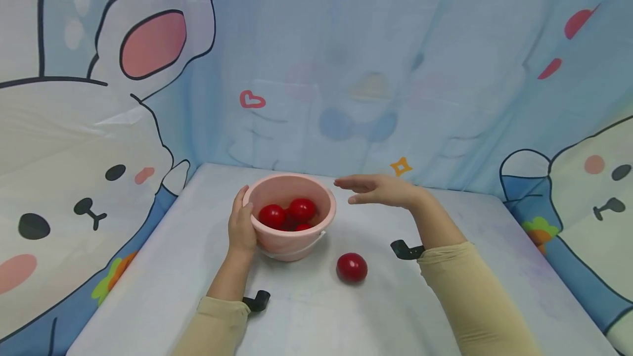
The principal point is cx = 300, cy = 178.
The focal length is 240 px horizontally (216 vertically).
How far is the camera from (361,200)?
460mm

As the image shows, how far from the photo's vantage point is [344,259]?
54.2 cm

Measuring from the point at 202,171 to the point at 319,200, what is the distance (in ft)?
1.365

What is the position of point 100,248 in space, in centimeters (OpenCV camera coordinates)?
(-36.0, 14.0, 43.8)

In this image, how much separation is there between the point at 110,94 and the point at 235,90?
285mm

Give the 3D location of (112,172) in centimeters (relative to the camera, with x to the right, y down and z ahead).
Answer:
(-34.7, -1.2, 45.0)

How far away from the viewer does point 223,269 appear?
1.451ft

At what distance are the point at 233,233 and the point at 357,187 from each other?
0.907 ft

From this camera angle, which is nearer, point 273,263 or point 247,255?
point 247,255

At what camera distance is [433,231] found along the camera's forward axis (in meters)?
0.407

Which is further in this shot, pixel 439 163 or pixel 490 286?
pixel 439 163

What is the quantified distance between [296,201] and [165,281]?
1.109 ft

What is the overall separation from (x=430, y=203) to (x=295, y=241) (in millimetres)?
259

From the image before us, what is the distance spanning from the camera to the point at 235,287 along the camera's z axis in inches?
17.14

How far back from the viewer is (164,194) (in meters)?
0.634

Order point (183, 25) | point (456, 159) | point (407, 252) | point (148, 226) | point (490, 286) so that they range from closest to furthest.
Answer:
1. point (490, 286)
2. point (407, 252)
3. point (183, 25)
4. point (148, 226)
5. point (456, 159)

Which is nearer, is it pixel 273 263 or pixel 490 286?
pixel 490 286

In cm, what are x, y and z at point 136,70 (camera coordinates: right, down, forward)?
(-29.0, -21.2, 43.0)

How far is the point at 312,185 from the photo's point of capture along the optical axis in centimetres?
61.6

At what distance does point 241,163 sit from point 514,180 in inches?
35.14

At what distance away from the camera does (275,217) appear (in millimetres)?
590

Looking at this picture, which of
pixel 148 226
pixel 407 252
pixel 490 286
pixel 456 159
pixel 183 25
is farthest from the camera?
pixel 456 159

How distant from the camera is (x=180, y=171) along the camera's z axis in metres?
0.694
